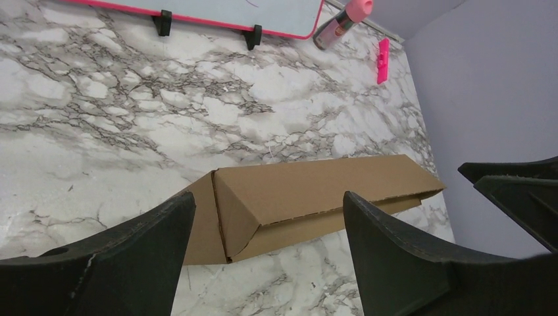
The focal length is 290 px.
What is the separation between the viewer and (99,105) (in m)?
0.324

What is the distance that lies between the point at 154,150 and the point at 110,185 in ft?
0.212

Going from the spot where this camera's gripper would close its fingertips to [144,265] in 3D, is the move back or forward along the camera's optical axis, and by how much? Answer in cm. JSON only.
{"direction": "back", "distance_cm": 5.6}

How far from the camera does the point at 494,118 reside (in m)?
0.723

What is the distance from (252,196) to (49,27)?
0.318 m

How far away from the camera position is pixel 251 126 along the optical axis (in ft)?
1.470

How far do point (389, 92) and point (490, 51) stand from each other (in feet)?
0.928

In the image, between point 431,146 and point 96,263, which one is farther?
point 431,146

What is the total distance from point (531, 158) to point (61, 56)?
90.9cm

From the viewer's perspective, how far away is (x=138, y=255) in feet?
0.292

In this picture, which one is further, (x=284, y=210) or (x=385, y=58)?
(x=385, y=58)

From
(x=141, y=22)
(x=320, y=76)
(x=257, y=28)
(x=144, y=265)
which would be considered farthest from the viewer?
(x=320, y=76)

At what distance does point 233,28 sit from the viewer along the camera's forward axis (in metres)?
0.481

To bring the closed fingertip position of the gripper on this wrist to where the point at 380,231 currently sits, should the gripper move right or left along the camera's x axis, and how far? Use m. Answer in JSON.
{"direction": "right", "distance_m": 0.040}

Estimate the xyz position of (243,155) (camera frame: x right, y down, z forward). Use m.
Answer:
(-0.057, -0.008, 0.424)

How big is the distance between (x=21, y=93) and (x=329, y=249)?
0.448 metres

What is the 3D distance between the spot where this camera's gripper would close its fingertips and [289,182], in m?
0.079

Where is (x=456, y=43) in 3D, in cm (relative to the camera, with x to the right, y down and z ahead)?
(50.1, -33.8, 80.6)

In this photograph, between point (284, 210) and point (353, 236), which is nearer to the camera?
point (353, 236)

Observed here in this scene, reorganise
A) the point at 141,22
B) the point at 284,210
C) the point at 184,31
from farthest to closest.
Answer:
the point at 184,31 > the point at 141,22 > the point at 284,210

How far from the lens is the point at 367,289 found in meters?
0.110

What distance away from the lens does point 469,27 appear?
2.563ft

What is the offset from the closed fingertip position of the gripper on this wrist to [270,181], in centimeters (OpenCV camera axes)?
(-0.1, -0.4, 6.9)

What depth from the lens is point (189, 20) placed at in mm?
401

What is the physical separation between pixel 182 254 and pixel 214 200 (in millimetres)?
77

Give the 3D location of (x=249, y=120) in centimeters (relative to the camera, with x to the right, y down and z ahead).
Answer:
(-5.0, -6.4, 44.8)

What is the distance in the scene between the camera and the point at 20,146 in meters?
0.272
